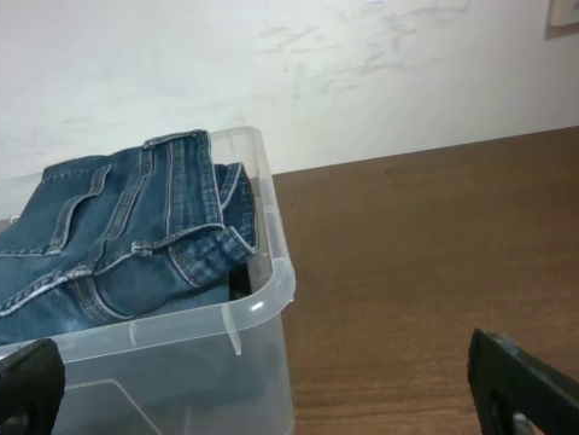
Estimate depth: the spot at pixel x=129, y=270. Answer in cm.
22.4 cm

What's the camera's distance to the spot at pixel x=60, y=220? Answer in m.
0.287 m

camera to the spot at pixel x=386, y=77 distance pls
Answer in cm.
57.3 cm

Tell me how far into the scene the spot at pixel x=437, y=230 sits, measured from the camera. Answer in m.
0.439 m

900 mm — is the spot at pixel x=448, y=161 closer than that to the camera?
Yes

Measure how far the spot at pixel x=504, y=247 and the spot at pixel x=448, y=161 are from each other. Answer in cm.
21.2 cm

